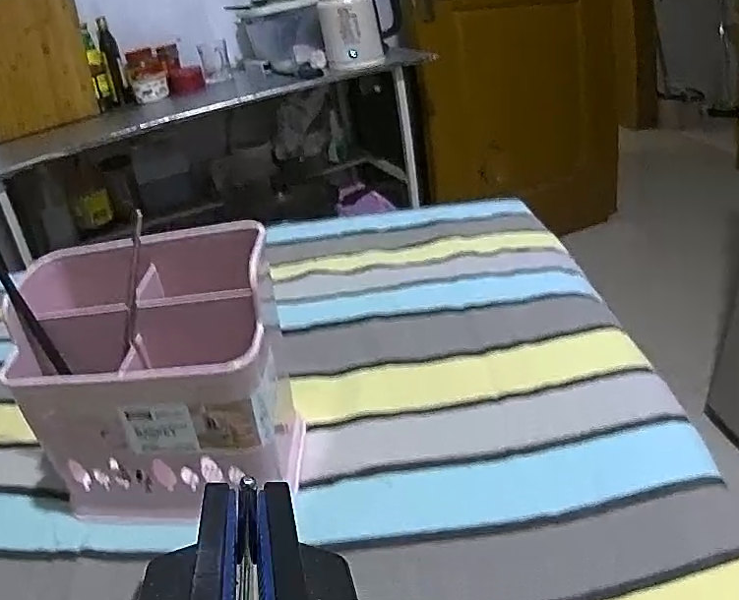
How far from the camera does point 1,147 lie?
1.363 m

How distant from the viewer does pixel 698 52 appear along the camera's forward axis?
3.191 meters

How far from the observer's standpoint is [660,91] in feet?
10.275

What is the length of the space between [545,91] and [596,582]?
181.3cm

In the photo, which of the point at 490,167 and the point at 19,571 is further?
the point at 490,167

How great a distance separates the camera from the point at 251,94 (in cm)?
132.4

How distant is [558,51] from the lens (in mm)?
1779

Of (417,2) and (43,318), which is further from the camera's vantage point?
(417,2)

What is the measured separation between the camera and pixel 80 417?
11.29 inches

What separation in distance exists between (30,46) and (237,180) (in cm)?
71.2

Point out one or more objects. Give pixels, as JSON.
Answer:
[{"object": "slim metal utensil", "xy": [245, 483]}]

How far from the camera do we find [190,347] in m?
0.313

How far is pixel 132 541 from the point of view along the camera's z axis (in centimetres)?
31.0

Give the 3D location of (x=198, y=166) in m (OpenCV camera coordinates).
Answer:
(-0.480, -0.390, 1.668)

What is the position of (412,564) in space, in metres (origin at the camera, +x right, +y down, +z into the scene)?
(0.026, 0.132, 0.287)

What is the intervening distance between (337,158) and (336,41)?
0.429 m

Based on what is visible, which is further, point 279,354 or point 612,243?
point 612,243

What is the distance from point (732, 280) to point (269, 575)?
2120mm
